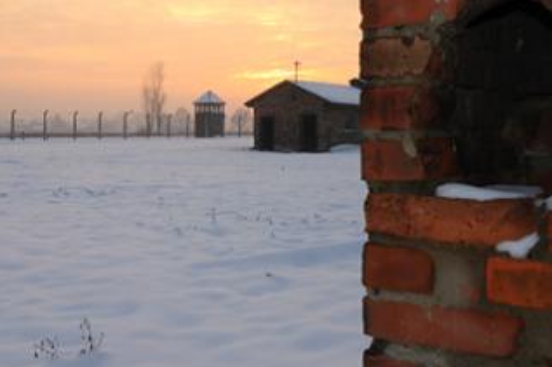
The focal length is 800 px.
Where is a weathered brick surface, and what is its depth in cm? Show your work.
Position in the image: (441, 327)
Opposite edges: (364, 317), (518, 336)
Size in pixels = sqrt((518 - 364)^2 + (336 - 317)^2) = 155 px
Real size ≈ 20.4 cm
Distance from the camera = focal length * real size / size in pixels = 800 * 20.4 / 155 = 105.3 cm
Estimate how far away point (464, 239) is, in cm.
105.3
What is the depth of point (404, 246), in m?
1.099
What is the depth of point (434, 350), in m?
1.065
